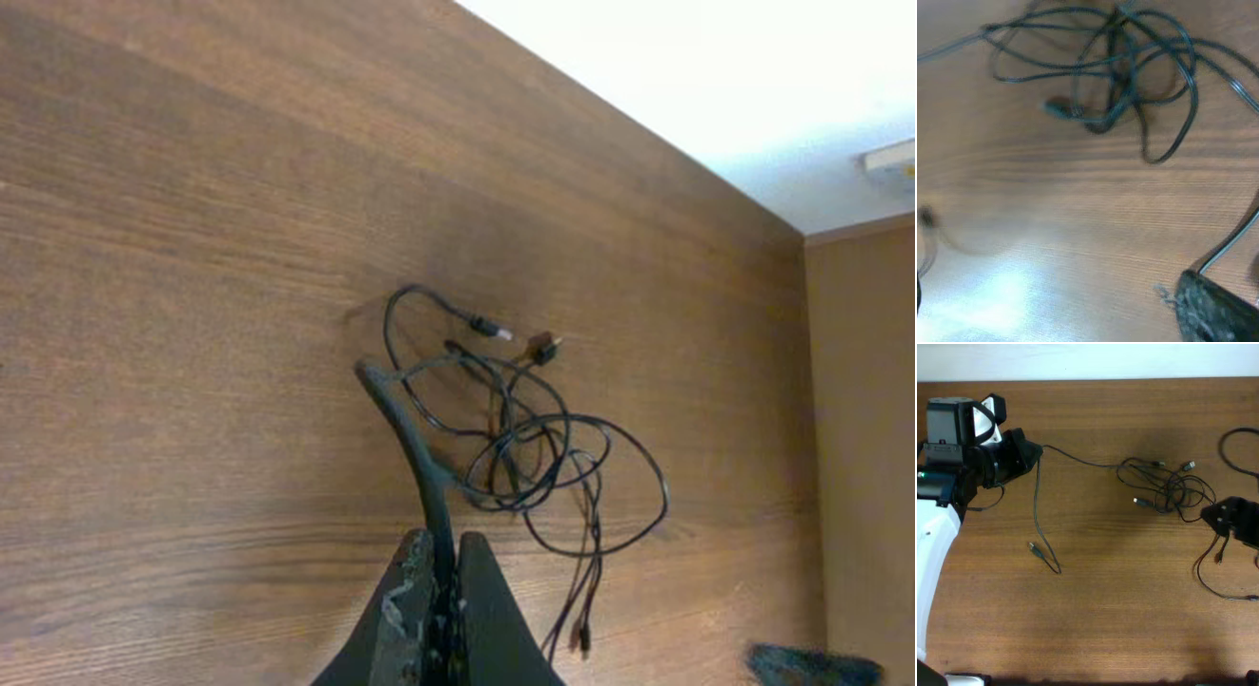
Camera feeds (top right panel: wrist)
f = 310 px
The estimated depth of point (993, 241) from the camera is thirty-five centimetres.
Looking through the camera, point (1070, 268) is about twenty-nine centimetres away.
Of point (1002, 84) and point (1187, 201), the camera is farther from point (1002, 84).
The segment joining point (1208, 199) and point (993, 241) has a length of twenty-three centimetres.
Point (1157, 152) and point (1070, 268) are thirteen centimetres apart.
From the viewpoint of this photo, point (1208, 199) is twenty-three centimetres away.
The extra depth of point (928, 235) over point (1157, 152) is seventeen centimetres.
